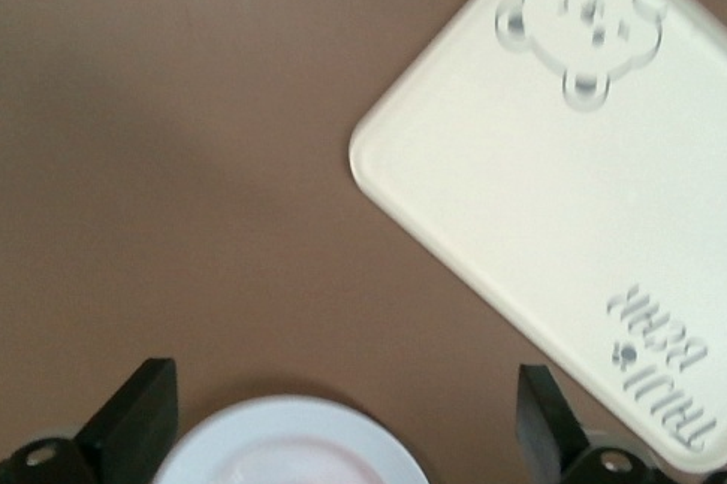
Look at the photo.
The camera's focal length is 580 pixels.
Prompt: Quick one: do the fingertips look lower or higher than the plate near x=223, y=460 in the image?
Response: In the image, the fingertips appear higher than the plate near x=223, y=460.

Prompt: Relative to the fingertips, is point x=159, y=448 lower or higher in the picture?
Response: In the picture, point x=159, y=448 appears lower than the fingertips.

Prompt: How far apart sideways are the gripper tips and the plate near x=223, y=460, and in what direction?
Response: Roughly 11.3 centimeters to the left for the plate near x=223, y=460.

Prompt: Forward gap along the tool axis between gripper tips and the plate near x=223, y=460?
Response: Around 25.9 centimeters forward.

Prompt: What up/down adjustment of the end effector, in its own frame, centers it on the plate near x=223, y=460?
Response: In the gripper's frame, the vertical correction needed to align with the plate near x=223, y=460 is 17.8 centimeters down.

